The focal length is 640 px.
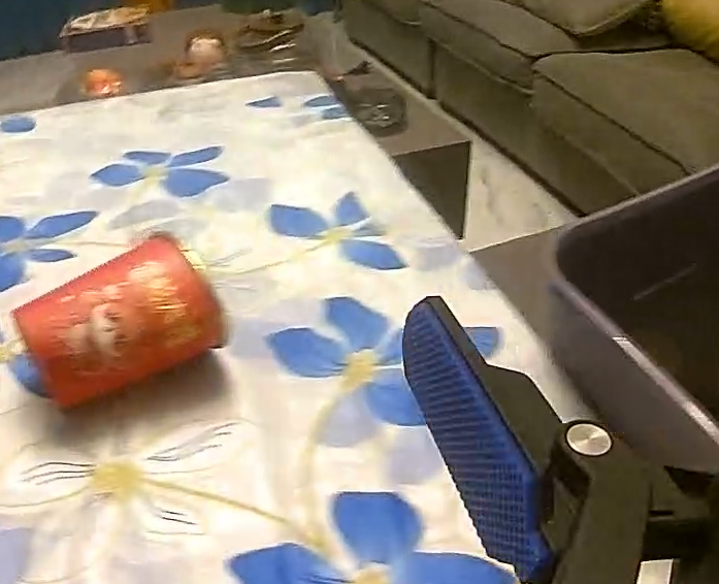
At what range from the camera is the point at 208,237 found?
39.4cm

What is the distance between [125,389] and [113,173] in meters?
0.235

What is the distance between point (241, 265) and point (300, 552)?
0.628ft

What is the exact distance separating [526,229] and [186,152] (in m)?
1.183

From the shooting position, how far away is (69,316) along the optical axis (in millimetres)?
254

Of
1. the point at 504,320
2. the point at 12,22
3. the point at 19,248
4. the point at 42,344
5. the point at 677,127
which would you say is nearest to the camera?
the point at 42,344

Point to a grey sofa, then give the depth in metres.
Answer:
[659, 33], 1.593 metres

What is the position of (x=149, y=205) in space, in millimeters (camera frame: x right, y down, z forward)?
(-146, -59, 424)

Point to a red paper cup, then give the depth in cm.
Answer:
(124,332), 26.0 cm

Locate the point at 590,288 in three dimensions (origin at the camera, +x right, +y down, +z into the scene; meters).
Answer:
(0.127, 0.003, 0.334)

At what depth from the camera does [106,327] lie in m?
0.258

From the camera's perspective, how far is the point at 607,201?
1387mm

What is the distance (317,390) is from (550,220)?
1.383m

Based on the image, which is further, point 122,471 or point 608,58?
point 608,58

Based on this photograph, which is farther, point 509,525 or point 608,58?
point 608,58

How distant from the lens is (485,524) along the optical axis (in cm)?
9.0

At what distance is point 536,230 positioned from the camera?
60.51 inches

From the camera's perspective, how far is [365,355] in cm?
31.7

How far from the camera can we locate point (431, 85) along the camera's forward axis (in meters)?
2.100
